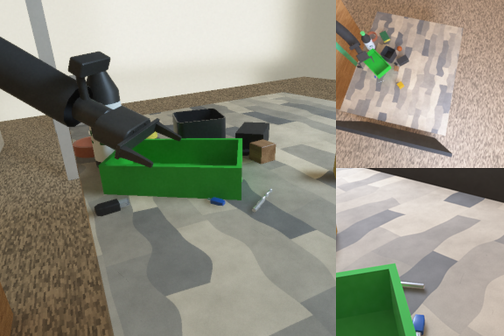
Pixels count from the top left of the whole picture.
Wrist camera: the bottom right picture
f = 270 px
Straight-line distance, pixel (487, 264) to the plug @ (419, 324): 13.3 cm.
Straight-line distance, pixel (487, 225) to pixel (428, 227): 9.3 cm.
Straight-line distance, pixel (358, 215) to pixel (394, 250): 14.4 cm.
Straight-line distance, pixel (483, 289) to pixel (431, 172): 46.2 cm.
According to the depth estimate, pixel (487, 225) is 42.6 cm from the camera.
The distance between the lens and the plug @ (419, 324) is 25.0 cm.
